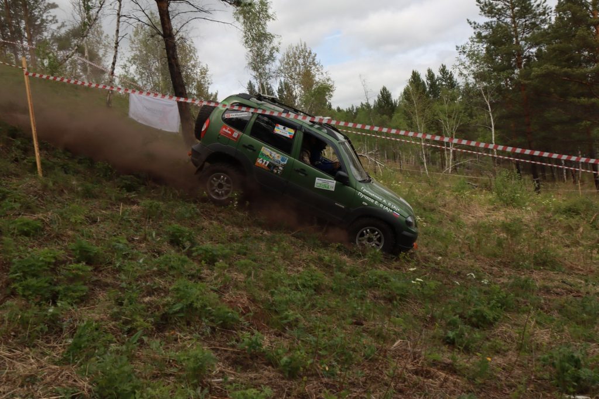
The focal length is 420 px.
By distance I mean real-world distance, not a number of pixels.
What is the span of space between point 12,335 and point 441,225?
10.5m

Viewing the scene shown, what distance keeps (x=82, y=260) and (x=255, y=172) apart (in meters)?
3.69

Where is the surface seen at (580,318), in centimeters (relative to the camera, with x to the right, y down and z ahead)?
(378, 160, 561)

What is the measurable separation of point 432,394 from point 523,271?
224 inches

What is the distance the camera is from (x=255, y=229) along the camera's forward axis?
7703mm

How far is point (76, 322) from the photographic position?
3.80 metres

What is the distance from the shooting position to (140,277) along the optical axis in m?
4.81

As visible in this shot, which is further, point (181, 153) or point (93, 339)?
point (181, 153)

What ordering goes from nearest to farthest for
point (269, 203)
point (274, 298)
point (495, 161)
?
point (274, 298) < point (269, 203) < point (495, 161)

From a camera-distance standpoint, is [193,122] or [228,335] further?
[193,122]

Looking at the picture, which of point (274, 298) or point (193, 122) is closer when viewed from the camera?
point (274, 298)

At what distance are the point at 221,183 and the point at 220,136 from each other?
901mm

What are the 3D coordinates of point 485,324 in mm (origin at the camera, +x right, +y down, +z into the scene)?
(2333, 1567, 5219)

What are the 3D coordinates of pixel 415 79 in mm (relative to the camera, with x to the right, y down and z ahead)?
(16201, -16813, 58156)

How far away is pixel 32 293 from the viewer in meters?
3.98

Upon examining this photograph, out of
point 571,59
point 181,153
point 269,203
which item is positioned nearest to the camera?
point 269,203

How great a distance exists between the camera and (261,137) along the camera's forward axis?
7.95m

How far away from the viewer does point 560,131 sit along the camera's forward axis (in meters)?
25.7

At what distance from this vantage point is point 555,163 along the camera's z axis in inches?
1518

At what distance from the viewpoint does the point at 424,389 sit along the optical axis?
3.60m

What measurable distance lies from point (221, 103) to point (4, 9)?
24015 mm

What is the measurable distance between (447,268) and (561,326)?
105 inches

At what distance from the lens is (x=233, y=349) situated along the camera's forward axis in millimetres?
3873
